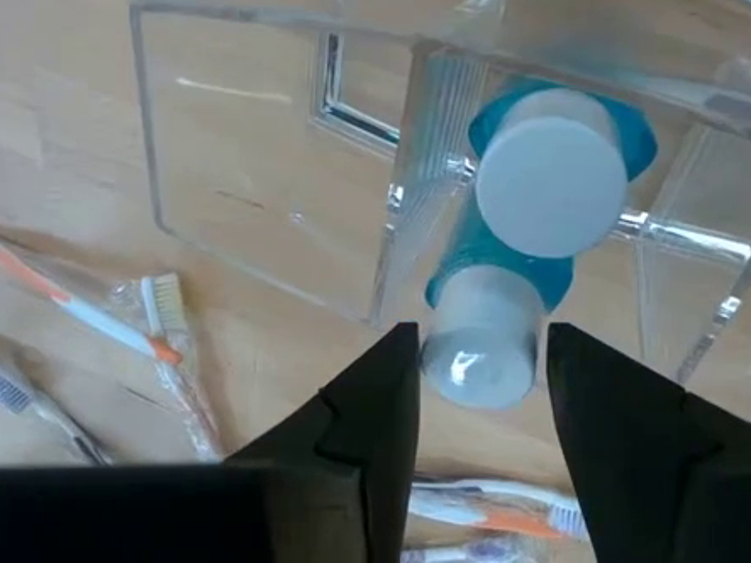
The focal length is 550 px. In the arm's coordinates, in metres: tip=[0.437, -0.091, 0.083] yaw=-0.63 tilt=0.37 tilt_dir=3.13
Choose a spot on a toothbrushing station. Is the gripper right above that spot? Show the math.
Toothbrushing station: at (246, 155)
Going straight down, the gripper lands at: (492, 347)
Error right in the image ≈ -0.115 m
Error up in the image ≈ -0.007 m (measured parallel to the ground, though from here the point appears above the landing spot)
Image right, in the arm's axes = (cos(yaw), sin(yaw)) = (cos(-0.63), sin(-0.63)) = (0.808, -0.589)
Image up, in the arm's axes = (-sin(yaw), cos(yaw)) = (0.589, 0.808)
Move = error right · image right + error up · image up = -0.115 · (0.808, -0.589) + (-0.007) · (0.589, 0.808) = (-0.097, 0.062) m
Goal = tip + move = (0.437, -0.091) + (-0.097, 0.062) = (0.340, -0.029) m
Distance to move = √((-0.097)² + 0.062²) = 0.115 m
Lined up (within 0.02 m)? 0.115 ≥ 0.02, so no
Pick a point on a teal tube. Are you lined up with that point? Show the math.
Teal tube: at (482, 275)
Going straight down, the gripper lands at: (492, 347)
Error right in the image ≈ -0.003 m
Error up in the image ≈ 0.016 m
Image right, in the arm's axes = (cos(yaw), sin(yaw)) = (cos(-0.63), sin(-0.63)) = (0.808, -0.589)
Image up, in the arm's axes = (-sin(yaw), cos(yaw)) = (0.589, 0.808)
Move = error right · image right + error up · image up = -0.003 · (0.808, -0.589) + 0.016 · (0.589, 0.808) = (0.007, 0.015) m
Goal = tip + move = (0.437, -0.091) + (0.007, 0.015) = (0.444, -0.076) m
Distance to move = √(0.007² + 0.015²) = 0.017 m
Lined up (within 0.02 m)? 0.017 < 0.02, so yes
